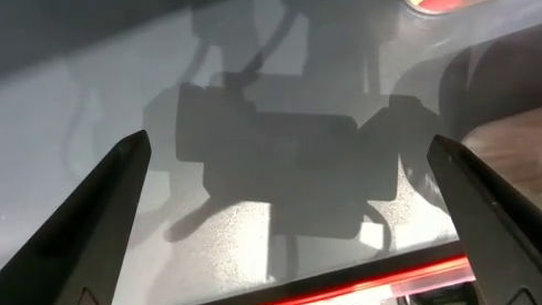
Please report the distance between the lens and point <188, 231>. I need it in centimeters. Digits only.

17.8

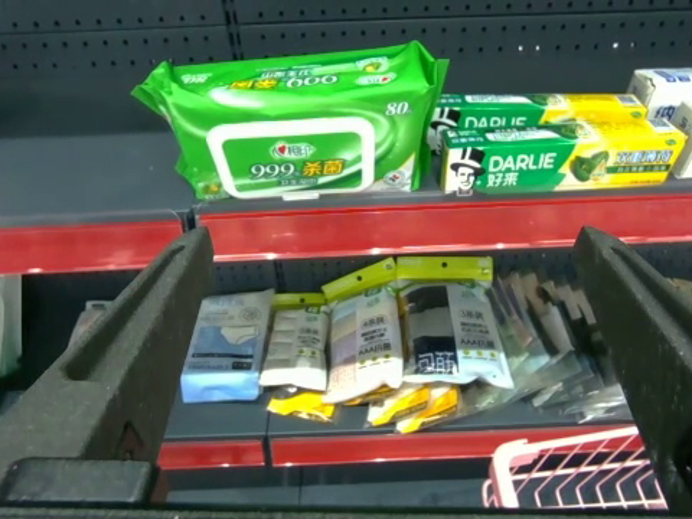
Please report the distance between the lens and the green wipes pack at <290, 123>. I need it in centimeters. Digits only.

32.2

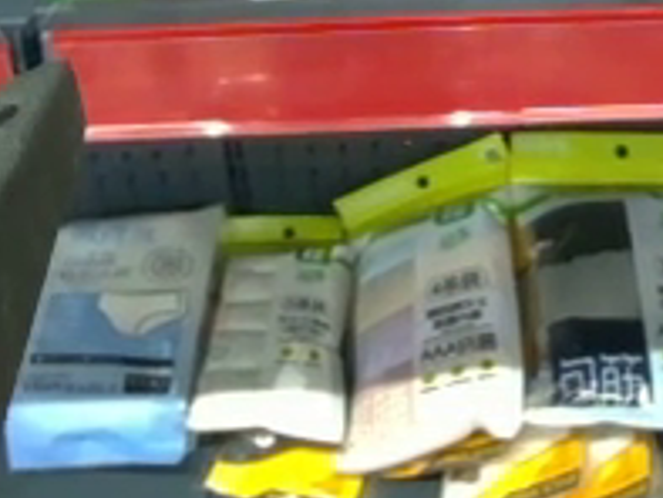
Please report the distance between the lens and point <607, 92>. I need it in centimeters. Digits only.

39.6

